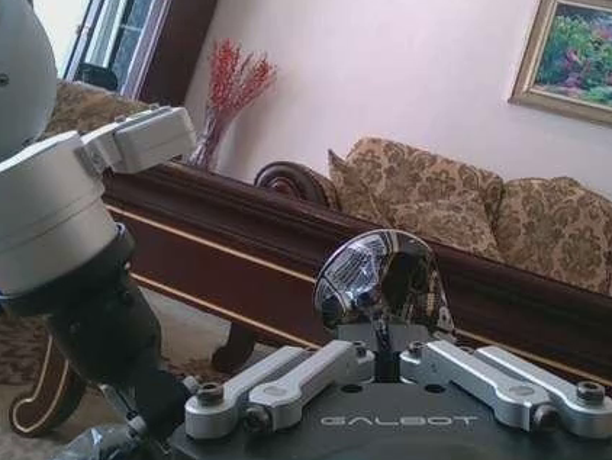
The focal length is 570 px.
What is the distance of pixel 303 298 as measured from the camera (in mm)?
860

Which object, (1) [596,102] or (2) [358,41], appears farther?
(2) [358,41]

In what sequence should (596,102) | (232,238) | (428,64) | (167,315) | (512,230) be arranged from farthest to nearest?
1. (428,64)
2. (596,102)
3. (512,230)
4. (167,315)
5. (232,238)

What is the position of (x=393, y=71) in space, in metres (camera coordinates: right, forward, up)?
(0.477, 3.014, 0.856)

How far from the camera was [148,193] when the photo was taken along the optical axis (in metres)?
0.957

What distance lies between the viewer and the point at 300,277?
0.864 meters

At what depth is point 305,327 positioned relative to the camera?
0.861m

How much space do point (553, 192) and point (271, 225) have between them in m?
1.983

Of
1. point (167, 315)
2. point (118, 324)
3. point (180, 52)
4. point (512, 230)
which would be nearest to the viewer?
point (118, 324)

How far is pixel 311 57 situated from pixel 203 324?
1.743 metres

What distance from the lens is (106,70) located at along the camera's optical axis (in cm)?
320.5

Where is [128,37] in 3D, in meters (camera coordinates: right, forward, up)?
(-0.983, 3.196, 1.077)

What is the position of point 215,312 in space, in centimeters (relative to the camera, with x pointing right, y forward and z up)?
(-14.0, 91.0, -12.9)

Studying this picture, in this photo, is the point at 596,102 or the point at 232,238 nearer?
the point at 232,238

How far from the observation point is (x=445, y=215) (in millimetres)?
2382

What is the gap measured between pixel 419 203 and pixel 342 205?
1.634ft

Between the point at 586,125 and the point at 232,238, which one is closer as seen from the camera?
the point at 232,238

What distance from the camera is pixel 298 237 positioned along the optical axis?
33.97 inches

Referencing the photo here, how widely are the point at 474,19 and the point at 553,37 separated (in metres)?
0.412

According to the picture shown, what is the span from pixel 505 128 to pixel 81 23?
237.3 cm

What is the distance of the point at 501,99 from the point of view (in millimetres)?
2818

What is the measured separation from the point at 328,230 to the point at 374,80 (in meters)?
2.385

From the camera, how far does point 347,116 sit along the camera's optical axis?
3.079 m
